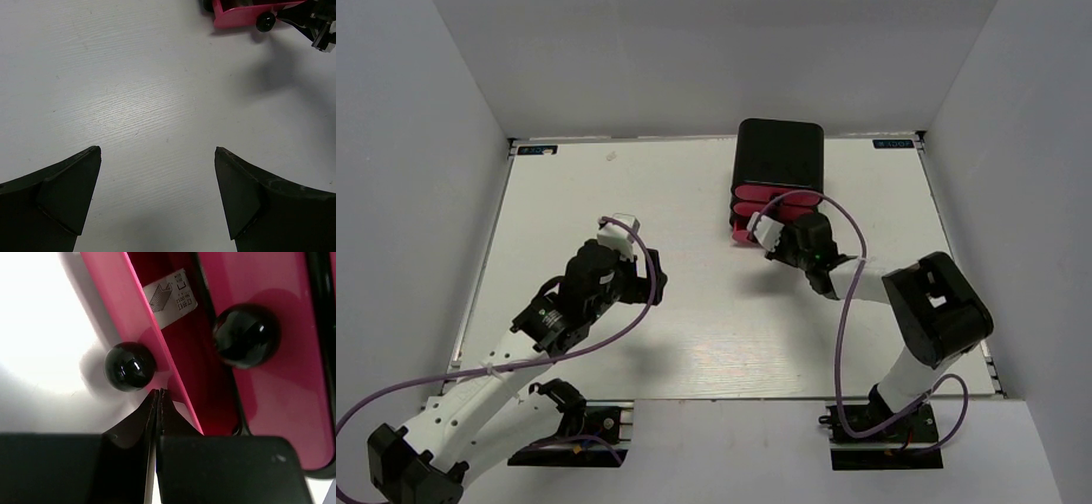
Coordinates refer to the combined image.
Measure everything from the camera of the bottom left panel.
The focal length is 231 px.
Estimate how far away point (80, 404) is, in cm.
15.6
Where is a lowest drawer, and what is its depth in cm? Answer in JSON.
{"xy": [134, 301], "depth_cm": 11.8}
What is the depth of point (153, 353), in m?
0.129
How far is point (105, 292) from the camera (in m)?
0.140
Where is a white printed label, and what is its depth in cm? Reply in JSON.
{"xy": [170, 298], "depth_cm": 16.3}
